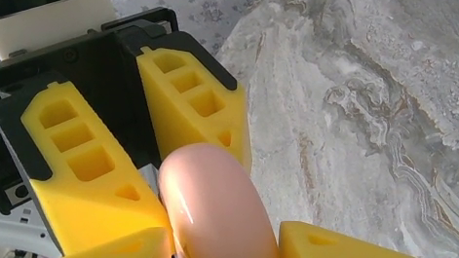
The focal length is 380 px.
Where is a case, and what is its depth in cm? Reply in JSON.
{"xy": [223, 242], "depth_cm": 8.1}
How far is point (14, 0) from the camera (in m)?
0.12
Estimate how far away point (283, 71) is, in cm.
51.9
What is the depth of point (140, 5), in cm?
68.5
